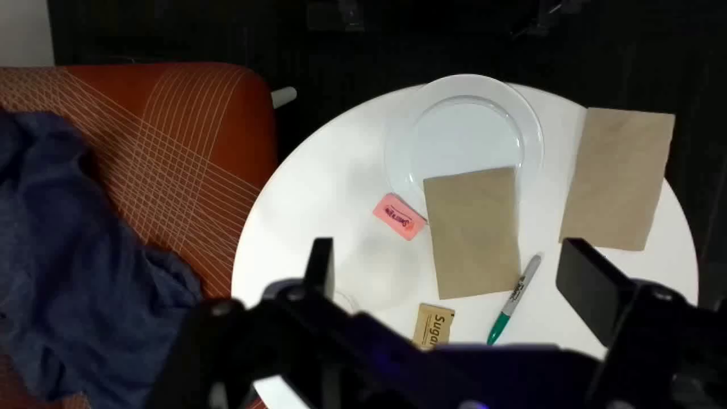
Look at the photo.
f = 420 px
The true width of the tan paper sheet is 10.4 cm.
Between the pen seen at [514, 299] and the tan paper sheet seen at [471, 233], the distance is 10.5 cm.
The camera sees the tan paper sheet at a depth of 51.6 cm.
